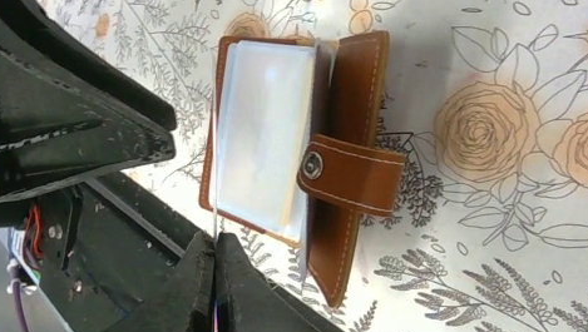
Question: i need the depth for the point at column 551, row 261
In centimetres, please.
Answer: 20.5 cm

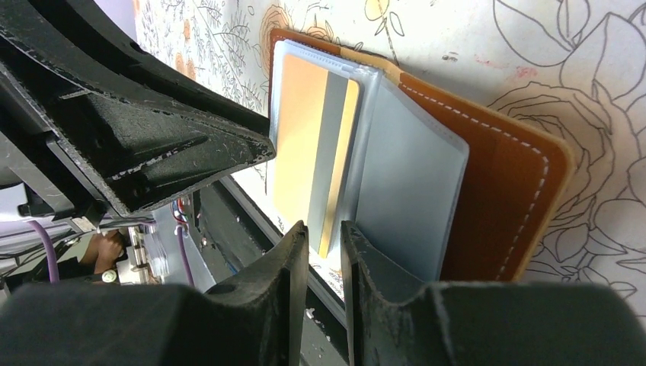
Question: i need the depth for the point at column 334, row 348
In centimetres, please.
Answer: 19.0 cm

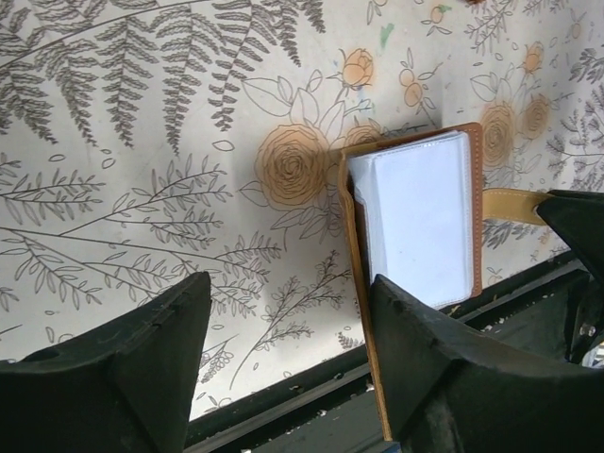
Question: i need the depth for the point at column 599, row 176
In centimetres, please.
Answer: 33.8 cm

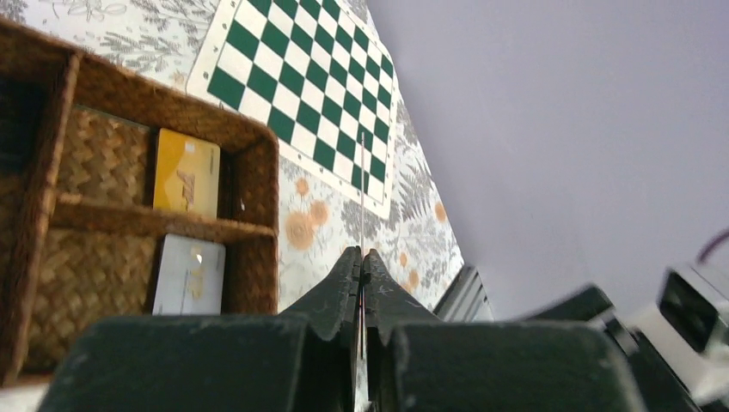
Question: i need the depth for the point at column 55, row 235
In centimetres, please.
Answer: 25.2 cm

